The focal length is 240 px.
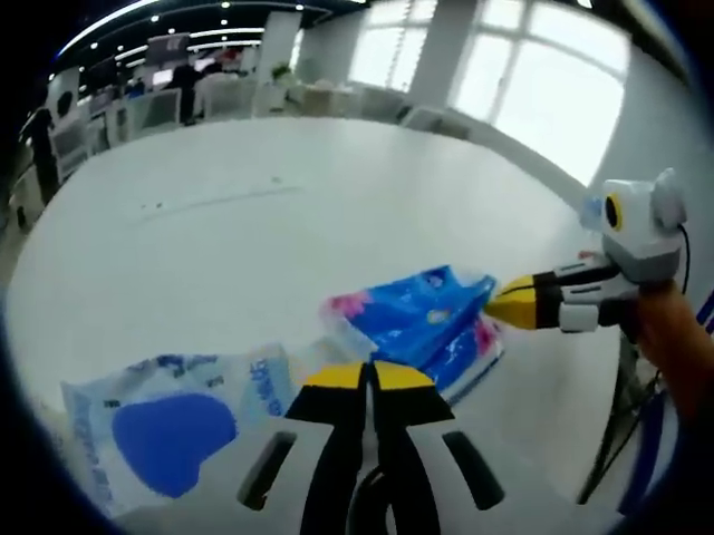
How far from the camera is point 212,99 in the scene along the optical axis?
4.051 ft

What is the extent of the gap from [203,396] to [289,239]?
0.615ft

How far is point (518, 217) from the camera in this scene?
1.661 ft

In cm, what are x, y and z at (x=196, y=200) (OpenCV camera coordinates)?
(-24.7, -8.9, 27.2)

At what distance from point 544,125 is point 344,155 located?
2.05m

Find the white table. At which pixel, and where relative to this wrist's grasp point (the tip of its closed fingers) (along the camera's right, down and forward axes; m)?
(245, 222), offset (-0.144, -0.098, 0.135)

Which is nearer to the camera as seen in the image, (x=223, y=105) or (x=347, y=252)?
(x=347, y=252)

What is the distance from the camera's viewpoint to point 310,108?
2.66m

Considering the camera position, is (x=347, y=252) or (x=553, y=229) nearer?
(x=347, y=252)

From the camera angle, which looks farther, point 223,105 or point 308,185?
point 223,105

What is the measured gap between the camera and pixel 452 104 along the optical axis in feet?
6.80

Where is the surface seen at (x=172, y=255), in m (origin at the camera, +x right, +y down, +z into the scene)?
(-0.211, -0.006, 0.194)

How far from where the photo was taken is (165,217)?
9.07 inches

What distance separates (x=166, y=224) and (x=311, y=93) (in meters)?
3.14

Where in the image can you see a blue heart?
(167, 429)

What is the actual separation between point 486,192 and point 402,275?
1.591ft

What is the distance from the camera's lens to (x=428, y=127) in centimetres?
122.1

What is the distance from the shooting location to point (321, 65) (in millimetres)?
3854

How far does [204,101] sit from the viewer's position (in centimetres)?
120.6

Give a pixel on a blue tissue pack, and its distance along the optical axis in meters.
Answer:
(418,323), 0.160 meters
